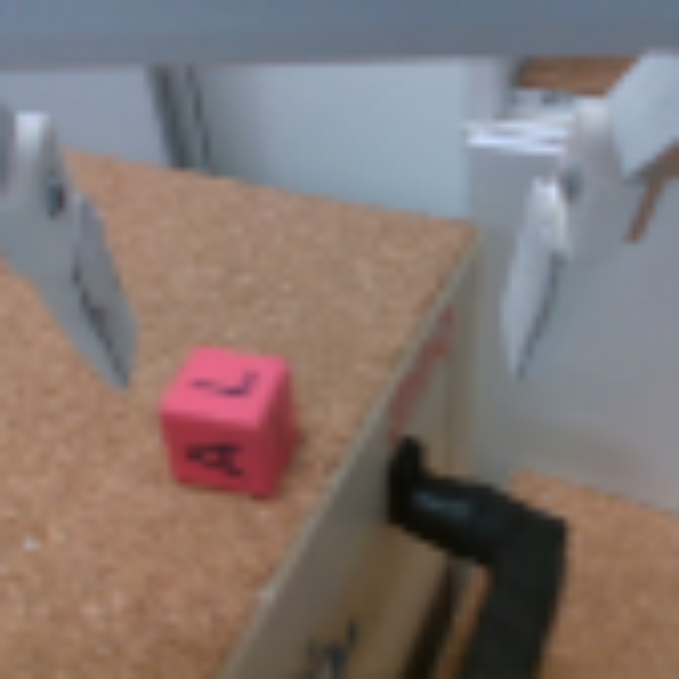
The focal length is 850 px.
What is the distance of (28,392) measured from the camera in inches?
13.45

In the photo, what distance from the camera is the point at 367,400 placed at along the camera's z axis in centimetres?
32.8

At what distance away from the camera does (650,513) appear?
1.797 ft

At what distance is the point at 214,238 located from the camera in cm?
42.4

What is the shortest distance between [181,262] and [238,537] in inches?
6.66

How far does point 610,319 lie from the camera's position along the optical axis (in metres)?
0.491

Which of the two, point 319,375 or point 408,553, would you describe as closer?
point 319,375

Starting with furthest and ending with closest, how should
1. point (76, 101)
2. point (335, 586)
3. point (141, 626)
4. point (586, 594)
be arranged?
point (76, 101), point (586, 594), point (335, 586), point (141, 626)

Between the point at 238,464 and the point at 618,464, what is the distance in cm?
34.1

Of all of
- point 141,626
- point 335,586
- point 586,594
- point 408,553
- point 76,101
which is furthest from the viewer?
point 76,101

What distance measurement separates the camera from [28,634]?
257 millimetres

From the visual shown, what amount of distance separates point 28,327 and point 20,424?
0.063 meters

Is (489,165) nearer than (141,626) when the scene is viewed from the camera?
No

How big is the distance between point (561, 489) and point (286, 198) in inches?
10.77

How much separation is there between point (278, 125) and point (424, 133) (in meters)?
0.178

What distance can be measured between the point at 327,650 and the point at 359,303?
0.479 ft

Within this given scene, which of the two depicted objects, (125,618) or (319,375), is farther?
(319,375)

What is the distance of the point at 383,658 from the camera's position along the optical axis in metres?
0.442

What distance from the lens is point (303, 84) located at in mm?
928

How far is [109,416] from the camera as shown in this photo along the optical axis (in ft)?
1.076

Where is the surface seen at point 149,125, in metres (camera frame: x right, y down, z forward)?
(-0.223, -0.243, 0.962)

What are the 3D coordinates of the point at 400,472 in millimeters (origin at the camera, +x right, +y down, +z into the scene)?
(23, 58, 371)

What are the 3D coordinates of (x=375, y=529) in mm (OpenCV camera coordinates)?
(12, 83, 373)
